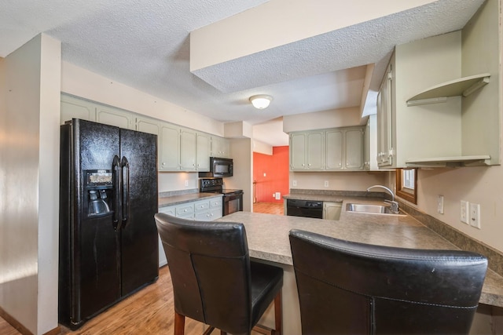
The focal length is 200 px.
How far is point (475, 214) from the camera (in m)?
1.041
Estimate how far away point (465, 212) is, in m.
1.131
